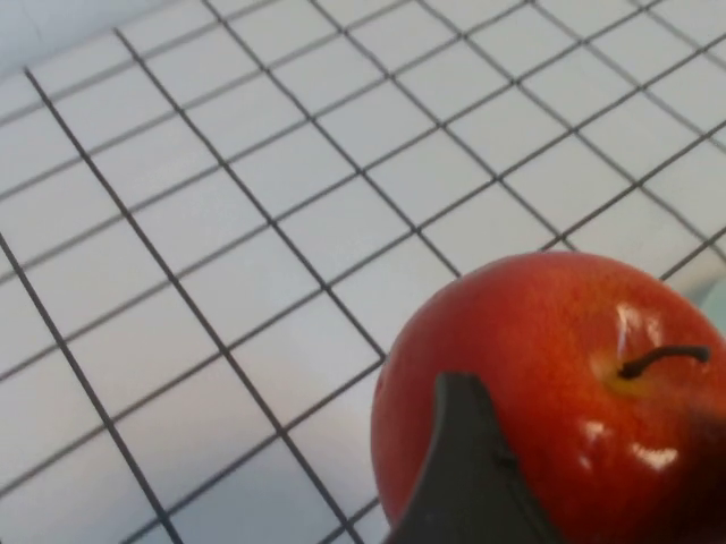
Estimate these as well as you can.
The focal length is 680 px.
viewer distance to the surface at [150, 421] - 245 millimetres
the surface at [650, 487] depth value - 97 millimetres
the surface at [344, 94] range from camera - 321 millimetres
camera proximity the surface at [76, 472] vs the surface at [246, 23] - the surface at [76, 472]
the surface at [557, 183] z distance from camera - 295 millimetres
Euclidean the surface at [150, 421]–the surface at [344, 94] - 171 millimetres
